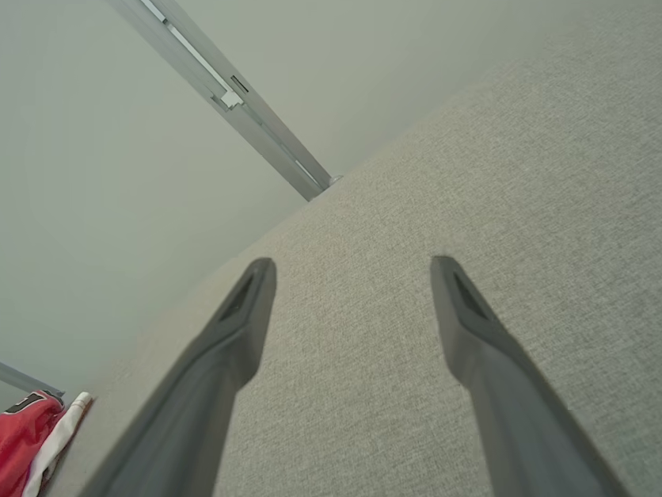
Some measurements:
Seen from the camera, point column 87, row 224 lies further off than point column 259, row 16 by about 17 cm.
The depth of point column 284, row 375 exceeds that of point column 637, row 327 by 12 cm.
Of point column 539, row 162 and point column 436, row 129, the camera is farther from point column 436, row 129.
